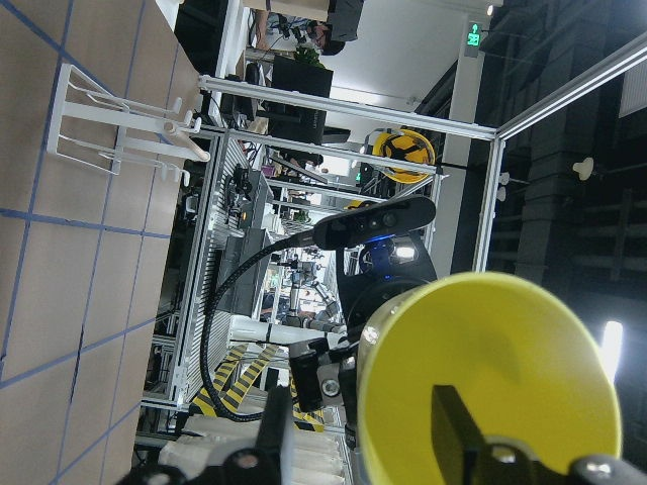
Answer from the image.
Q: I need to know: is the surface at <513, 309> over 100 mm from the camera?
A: Yep
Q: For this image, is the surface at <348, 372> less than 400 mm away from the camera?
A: Yep
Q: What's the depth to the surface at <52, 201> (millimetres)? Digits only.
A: 707
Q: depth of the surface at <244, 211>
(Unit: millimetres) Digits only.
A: 2307
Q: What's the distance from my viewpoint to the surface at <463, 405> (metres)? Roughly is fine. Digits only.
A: 0.14
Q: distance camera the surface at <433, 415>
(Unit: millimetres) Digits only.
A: 155
